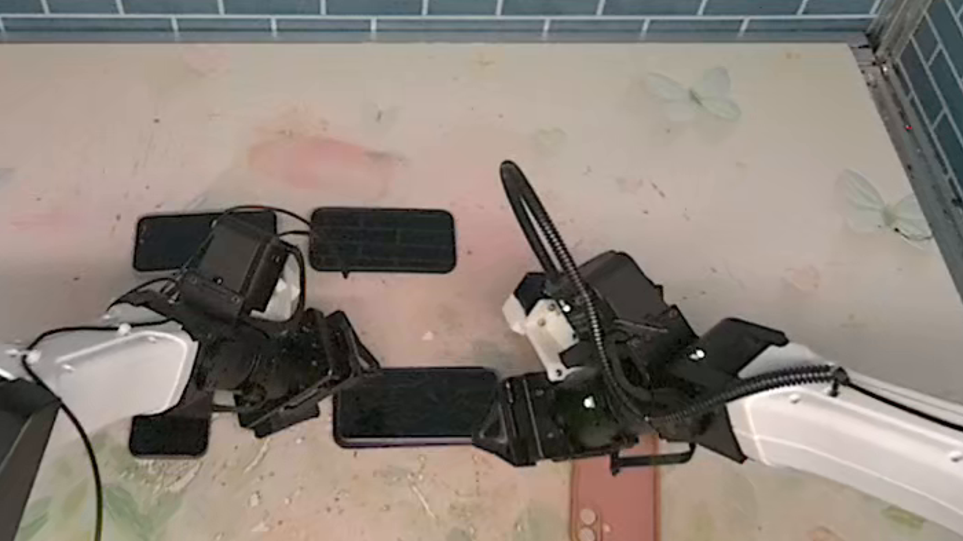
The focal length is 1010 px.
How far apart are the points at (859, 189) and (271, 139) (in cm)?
64.8
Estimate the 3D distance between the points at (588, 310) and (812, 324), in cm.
42.9
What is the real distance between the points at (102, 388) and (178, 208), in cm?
50.5
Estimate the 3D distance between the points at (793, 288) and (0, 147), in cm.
85.7
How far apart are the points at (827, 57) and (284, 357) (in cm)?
80.2
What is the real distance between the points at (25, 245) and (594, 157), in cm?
61.8
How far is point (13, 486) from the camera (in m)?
0.480
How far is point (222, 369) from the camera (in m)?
0.719
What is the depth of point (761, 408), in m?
0.594
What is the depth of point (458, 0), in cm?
123.7
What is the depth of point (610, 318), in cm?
70.1
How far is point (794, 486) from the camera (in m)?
0.896
